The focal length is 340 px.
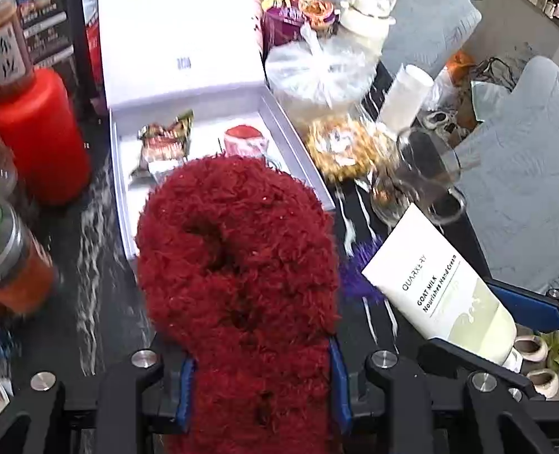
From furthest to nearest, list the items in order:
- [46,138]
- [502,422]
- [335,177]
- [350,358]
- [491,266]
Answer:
[491,266] → [335,177] → [46,138] → [350,358] → [502,422]

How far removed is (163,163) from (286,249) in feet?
1.103

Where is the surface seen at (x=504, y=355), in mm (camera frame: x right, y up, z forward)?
(107, -63, 129)

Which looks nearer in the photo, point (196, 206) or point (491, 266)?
point (196, 206)

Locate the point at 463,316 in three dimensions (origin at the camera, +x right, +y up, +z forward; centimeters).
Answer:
(8.3, -4.1, 13.6)

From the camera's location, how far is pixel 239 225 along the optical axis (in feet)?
0.282

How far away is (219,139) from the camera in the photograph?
1.502ft

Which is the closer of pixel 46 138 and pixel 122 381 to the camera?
pixel 122 381

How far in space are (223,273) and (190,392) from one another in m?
0.031

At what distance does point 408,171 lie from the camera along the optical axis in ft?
1.135

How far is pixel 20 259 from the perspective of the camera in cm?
24.3

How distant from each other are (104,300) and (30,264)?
91mm

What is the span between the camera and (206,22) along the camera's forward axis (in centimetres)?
41.8

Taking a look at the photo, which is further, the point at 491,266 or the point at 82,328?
the point at 491,266

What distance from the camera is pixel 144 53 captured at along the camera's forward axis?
0.393 meters

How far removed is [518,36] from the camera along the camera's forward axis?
1529 millimetres

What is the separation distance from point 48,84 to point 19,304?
0.229 m

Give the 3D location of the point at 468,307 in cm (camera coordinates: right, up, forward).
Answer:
(8.8, -3.8, 13.9)

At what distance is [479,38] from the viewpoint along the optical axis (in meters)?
1.793

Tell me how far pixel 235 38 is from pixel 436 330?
452 millimetres

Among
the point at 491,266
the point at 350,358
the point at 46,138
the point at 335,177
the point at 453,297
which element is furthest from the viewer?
the point at 491,266

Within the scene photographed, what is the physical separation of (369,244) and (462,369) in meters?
0.305

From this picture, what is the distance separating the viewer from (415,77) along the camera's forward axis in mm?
411
